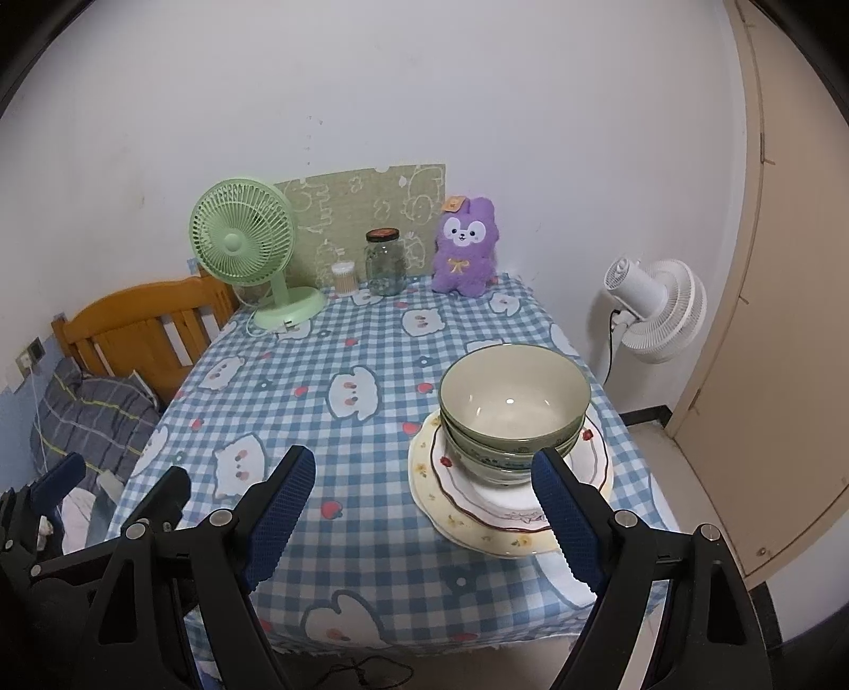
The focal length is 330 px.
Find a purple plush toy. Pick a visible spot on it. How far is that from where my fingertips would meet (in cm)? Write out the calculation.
Where the fingertips would meet: at (424, 454), depth ≈ 12.9 cm
Purple plush toy: at (467, 250), depth ≈ 64.4 cm
Forward = object depth − fingertip depth = 64.4 − 12.9 = 51.5 cm
Right of the fingertips ≈ 9.3 cm
Down from the fingertips ≈ -27.2 cm
Straight-line distance = √(forward² + right² + down²) = √(51.5² + 9.3² + (-27.2)²) = 59.0 cm
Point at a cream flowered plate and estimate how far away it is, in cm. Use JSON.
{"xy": [457, 523], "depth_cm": 25.4}
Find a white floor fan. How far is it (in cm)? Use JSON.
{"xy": [658, 308], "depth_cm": 63.7}
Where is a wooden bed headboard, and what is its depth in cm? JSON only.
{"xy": [144, 329], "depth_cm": 74.2}
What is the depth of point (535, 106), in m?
0.540
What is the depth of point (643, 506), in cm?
27.6
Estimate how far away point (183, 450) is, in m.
0.371
